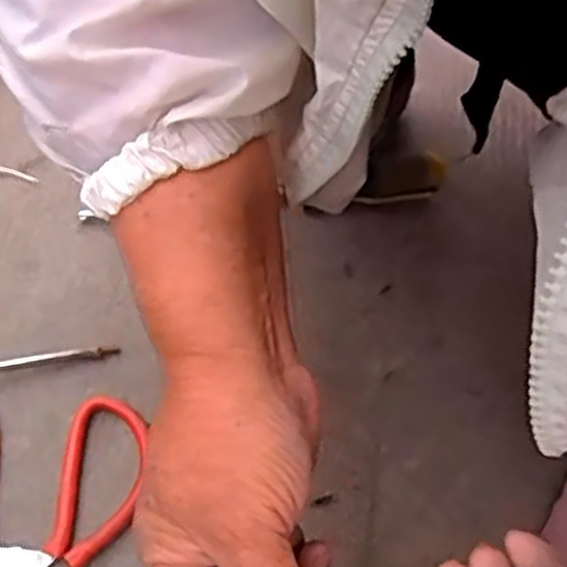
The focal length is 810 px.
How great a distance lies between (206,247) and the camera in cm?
28.6

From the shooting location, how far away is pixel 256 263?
0.993 ft

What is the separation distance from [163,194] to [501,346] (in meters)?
0.306

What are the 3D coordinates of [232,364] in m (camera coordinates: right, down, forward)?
(-0.018, 0.029, 0.284)

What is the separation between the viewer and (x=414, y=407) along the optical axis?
51.4 centimetres

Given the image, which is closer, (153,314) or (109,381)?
(153,314)

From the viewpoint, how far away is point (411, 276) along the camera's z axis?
21.87 inches

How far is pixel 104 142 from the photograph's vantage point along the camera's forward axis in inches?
11.38

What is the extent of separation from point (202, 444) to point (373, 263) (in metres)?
0.311

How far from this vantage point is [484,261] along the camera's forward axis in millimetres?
551

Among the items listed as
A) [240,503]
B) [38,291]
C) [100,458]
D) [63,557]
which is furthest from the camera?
[38,291]

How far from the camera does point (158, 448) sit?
28.2 centimetres

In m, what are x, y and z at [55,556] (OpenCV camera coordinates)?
(-0.124, 0.148, 0.418)

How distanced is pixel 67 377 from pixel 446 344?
0.242 meters

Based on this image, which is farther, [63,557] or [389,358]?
[389,358]

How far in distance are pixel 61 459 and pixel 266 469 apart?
224 mm

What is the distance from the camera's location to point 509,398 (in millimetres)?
509

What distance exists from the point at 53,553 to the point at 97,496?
0.040 metres

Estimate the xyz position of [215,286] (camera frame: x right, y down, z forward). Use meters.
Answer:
(-0.024, 0.001, 0.287)

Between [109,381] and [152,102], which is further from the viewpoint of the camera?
[109,381]

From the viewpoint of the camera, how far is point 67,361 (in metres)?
0.487

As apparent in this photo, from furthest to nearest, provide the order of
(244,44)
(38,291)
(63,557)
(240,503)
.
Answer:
(38,291) → (63,557) → (244,44) → (240,503)

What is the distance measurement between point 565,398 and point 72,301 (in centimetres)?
37.6
